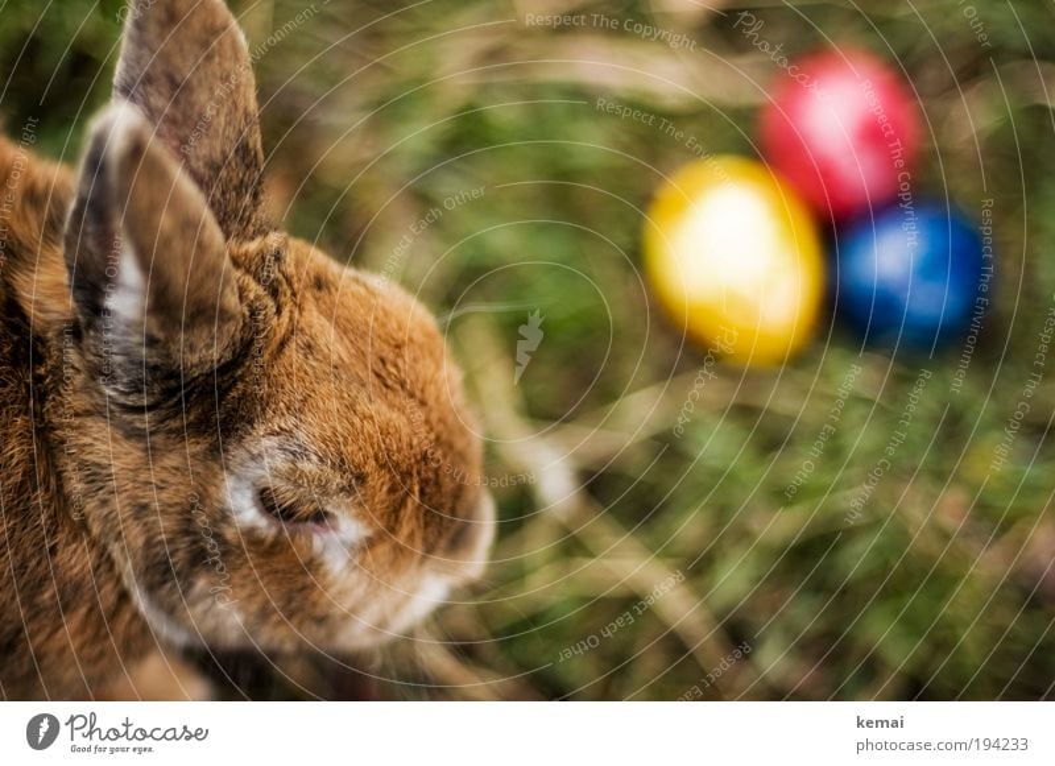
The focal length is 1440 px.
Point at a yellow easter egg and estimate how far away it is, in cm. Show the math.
Position in the image: (736, 259)
Edge pixels: (689, 166), (786, 359)
Apparent size = sqrt((786 - 689)**2 + (359 - 166)**2) = 216 px
Physical size ~ 5.8 cm
Distance from the camera = focal length * physical size / apparent size = 1440 * 5.8 / 216 = 38.7 cm
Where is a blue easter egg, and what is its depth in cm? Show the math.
Position in the image: (909, 276)
Edge pixels: (836, 303), (981, 248)
Apparent size = sqrt((981 - 836)**2 + (303 - 248)**2) = 155 px
Physical size ~ 4.2 cm
Distance from the camera = focal length * physical size / apparent size = 1440 * 4.2 / 155 = 39.0 cm
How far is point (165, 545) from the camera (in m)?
0.347
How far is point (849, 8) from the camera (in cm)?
40.8
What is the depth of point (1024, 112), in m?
0.413
